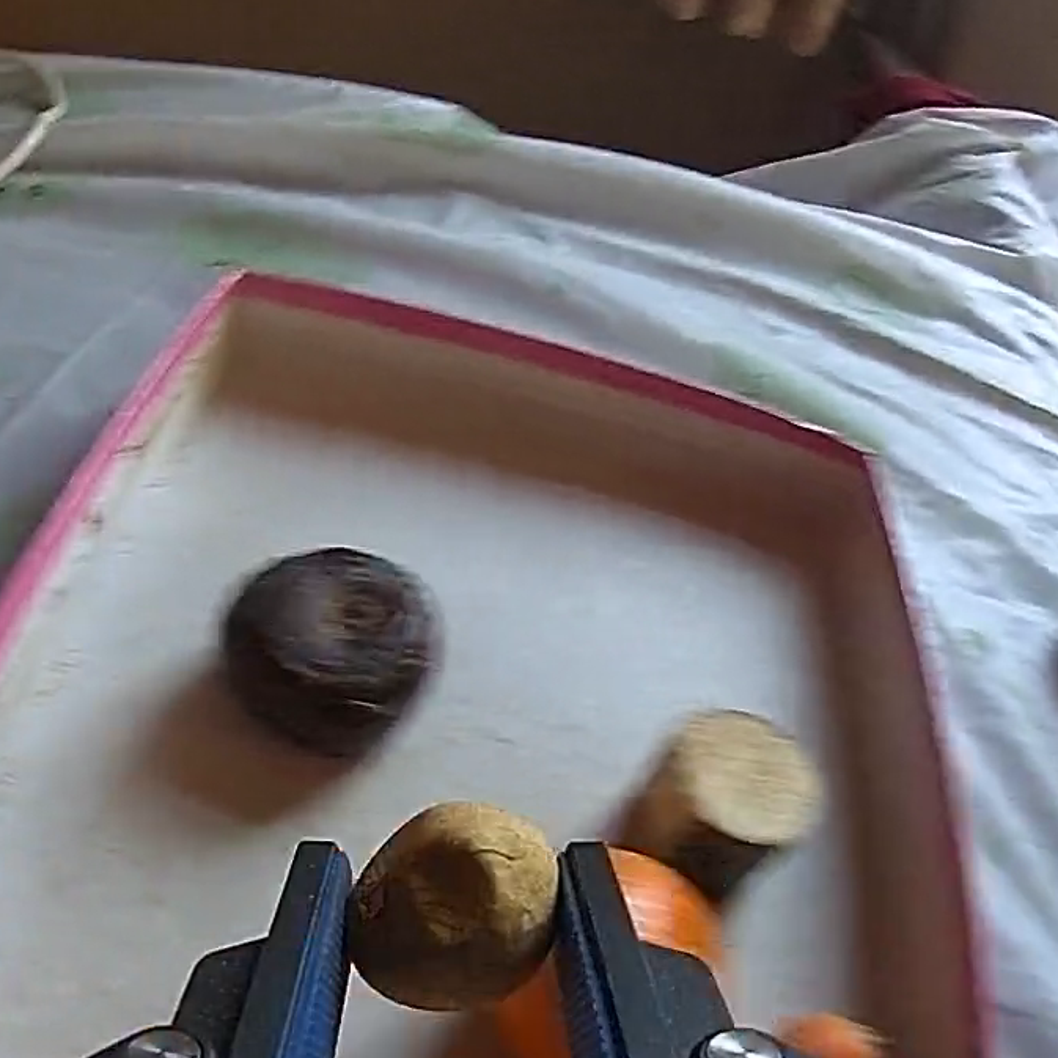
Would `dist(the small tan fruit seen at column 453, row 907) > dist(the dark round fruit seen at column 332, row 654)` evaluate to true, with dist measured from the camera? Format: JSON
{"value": "no"}
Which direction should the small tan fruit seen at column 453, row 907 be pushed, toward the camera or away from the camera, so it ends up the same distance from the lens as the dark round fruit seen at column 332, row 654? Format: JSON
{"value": "away from the camera"}
